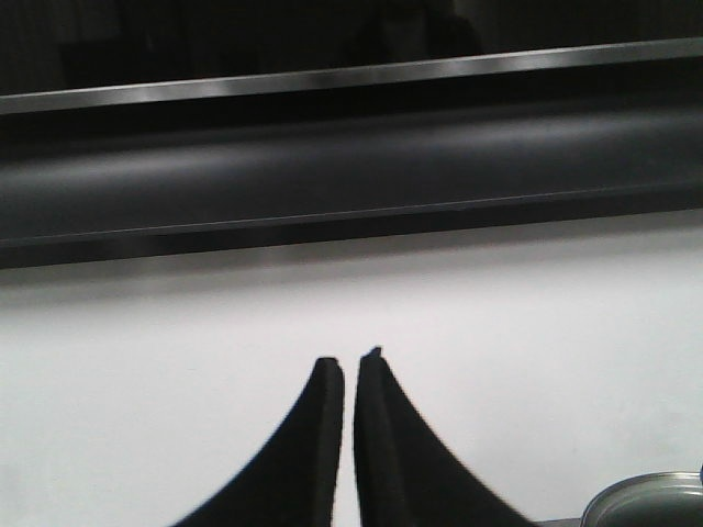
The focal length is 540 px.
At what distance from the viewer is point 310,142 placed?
44.3cm

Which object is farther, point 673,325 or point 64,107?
point 673,325

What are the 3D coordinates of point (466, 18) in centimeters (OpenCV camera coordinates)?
(8.8, -17.3, 42.2)

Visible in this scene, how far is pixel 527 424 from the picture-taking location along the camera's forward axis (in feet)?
1.710

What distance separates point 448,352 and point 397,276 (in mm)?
89

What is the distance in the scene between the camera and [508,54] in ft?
1.337

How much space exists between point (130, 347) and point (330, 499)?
1.538 feet

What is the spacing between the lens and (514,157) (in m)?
0.445

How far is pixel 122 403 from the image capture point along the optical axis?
51.0 cm

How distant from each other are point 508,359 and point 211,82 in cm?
35.7

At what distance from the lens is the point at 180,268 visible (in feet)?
1.609

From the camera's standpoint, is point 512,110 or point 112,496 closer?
point 512,110

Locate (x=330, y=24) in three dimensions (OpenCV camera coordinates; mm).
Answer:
(-17, -167, 418)

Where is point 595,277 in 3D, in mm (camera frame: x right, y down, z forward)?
(225, 33, 504)

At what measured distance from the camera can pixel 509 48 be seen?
1.400 feet

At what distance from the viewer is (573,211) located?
0.433 metres

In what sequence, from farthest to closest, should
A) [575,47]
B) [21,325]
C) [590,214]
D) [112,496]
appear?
1. [112,496]
2. [21,325]
3. [590,214]
4. [575,47]

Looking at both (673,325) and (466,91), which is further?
(673,325)

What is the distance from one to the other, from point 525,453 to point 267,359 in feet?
0.867

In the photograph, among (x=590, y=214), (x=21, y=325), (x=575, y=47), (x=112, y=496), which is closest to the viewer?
(x=575, y=47)

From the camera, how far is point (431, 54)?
424 millimetres

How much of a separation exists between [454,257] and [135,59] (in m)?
0.311

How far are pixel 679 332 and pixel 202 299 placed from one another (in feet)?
1.458
